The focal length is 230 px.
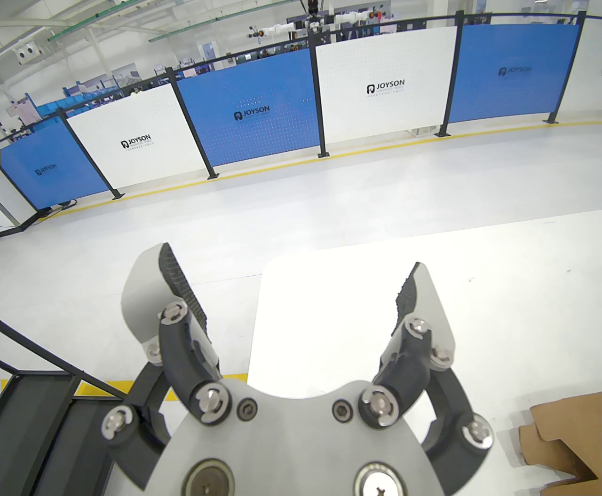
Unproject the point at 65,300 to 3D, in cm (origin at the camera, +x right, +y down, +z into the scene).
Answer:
(-176.9, 36.5, 164.2)

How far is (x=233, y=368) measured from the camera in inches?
42.94

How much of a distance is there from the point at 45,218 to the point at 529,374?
4.798 metres

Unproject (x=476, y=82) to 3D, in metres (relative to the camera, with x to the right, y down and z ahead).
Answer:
(1.907, -1.779, 2.150)

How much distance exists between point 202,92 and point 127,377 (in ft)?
8.095

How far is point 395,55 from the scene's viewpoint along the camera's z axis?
200.7 centimetres

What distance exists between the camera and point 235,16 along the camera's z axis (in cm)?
367.7

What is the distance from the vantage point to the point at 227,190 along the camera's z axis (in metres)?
2.413

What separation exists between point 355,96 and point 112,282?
2.805 metres

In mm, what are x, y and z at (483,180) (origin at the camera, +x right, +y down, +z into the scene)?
(1546, -599, 1745)

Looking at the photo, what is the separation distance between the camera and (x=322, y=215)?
180.7 centimetres

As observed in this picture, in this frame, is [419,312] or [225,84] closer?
[419,312]

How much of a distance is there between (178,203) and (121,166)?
105.7 centimetres

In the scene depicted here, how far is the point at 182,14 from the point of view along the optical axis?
3770 mm

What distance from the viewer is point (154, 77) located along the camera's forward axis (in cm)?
212.9

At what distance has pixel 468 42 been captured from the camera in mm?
1922

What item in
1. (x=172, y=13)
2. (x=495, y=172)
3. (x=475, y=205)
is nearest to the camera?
(x=475, y=205)

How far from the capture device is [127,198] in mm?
2825

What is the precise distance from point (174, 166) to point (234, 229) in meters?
1.517

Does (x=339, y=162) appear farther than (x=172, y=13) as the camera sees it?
No

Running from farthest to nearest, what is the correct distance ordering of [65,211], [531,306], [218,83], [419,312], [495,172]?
[65,211] > [218,83] > [495,172] > [531,306] > [419,312]

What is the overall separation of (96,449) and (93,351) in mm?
708

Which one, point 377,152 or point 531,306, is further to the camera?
point 377,152
